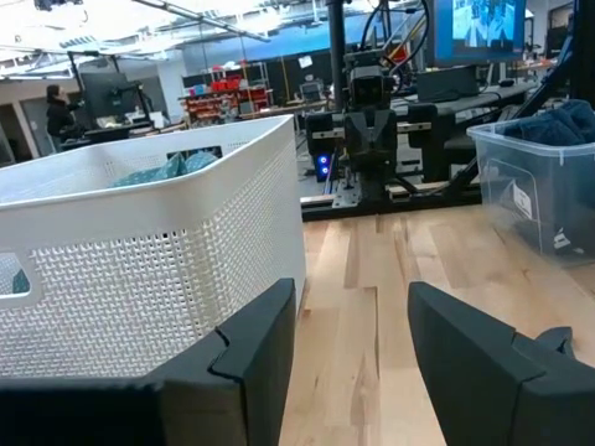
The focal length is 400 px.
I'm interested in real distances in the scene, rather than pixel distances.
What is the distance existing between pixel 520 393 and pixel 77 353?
25.0 cm

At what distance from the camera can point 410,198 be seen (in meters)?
0.651

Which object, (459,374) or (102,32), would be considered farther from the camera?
(102,32)

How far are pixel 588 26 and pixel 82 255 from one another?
0.737 metres

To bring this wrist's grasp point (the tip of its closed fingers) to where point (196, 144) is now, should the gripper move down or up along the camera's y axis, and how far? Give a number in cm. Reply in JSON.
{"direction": "up", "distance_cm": 12.3}

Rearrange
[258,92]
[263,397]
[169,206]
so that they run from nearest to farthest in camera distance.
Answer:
[263,397] < [169,206] < [258,92]

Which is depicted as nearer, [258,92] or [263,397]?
[263,397]

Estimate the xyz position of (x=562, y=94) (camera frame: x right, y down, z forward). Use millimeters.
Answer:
(443, -215, 648)

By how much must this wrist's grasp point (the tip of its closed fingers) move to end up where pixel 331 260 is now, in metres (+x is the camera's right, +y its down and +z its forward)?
(0.031, 0.030, 0.425)

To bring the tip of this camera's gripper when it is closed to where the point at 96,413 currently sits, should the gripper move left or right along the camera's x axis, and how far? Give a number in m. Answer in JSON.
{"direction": "left", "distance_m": 0.033}

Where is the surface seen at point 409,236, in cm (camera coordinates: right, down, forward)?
(15.7, 1.8, 55.5)

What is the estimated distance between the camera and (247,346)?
68 mm

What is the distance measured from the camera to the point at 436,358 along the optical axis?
0.278ft

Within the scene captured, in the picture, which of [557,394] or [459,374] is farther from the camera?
[459,374]

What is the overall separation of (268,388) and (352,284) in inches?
15.86

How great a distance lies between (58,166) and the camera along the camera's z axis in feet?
1.625

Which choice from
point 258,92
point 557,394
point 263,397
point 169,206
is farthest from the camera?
point 258,92

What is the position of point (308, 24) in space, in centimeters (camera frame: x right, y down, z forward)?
(12.4, -230.0, 463.7)

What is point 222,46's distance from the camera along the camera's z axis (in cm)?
481.4

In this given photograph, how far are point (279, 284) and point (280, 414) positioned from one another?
0.030m

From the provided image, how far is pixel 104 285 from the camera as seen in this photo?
0.730 ft

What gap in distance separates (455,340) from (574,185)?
429 mm

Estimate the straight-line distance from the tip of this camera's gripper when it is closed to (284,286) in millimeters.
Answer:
20

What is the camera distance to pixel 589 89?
616 millimetres

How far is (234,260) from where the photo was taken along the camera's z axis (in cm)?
25.2

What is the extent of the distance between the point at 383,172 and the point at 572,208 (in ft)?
0.970

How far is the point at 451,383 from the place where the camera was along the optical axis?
79 mm
